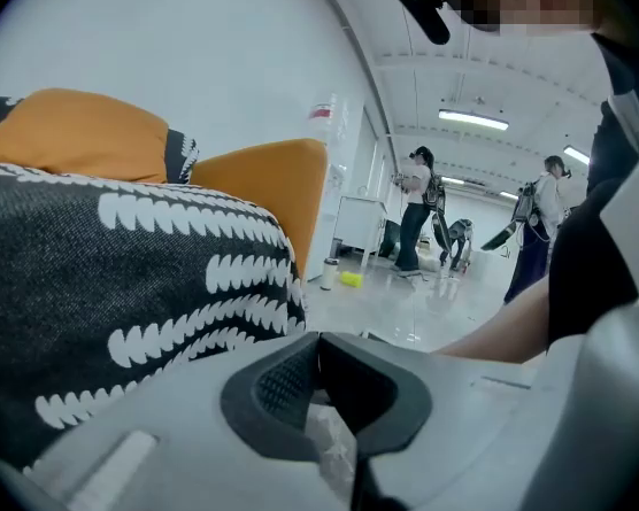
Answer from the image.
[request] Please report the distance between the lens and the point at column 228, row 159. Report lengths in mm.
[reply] 419 millimeters
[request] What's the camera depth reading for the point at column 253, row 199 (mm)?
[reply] 370 millimeters
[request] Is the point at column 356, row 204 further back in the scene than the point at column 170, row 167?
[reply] Yes
